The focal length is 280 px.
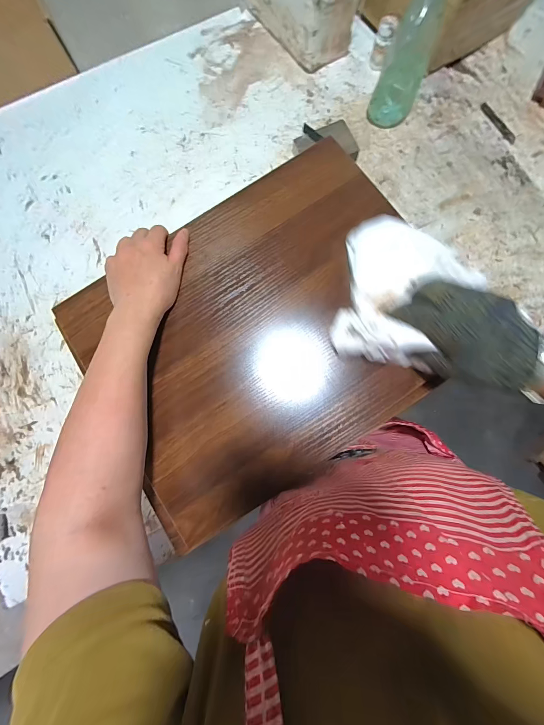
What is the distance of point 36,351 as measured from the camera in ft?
1.517

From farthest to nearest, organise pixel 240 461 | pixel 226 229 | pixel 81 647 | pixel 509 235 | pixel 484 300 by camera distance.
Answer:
1. pixel 509 235
2. pixel 226 229
3. pixel 240 461
4. pixel 484 300
5. pixel 81 647

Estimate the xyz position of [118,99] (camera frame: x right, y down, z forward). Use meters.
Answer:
(-0.294, -0.504, 0.529)

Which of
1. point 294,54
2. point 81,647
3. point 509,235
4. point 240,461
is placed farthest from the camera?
point 294,54

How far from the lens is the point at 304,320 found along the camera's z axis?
0.332 m

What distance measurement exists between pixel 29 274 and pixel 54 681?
0.561m

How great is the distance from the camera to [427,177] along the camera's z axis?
497 mm

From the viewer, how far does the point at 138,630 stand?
6.56 inches

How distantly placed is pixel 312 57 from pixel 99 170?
440 millimetres

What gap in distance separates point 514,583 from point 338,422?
0.592ft

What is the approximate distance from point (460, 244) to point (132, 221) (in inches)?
22.75

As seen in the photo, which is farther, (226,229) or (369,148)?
(369,148)

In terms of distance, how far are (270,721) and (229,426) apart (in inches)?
8.45

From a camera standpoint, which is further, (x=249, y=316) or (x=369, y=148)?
(x=369, y=148)

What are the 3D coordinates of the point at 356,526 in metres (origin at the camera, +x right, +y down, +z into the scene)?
(0.055, 0.106, 0.178)

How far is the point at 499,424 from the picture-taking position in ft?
4.086

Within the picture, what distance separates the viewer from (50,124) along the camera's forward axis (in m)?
0.532

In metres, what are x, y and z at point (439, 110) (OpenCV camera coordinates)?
(0.314, -0.473, 0.518)

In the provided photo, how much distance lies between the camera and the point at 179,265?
1.085 ft

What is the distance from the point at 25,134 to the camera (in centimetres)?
52.9

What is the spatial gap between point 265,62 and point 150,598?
83.0cm

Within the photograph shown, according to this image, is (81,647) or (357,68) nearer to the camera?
(81,647)

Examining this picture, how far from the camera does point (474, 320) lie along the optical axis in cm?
24.9
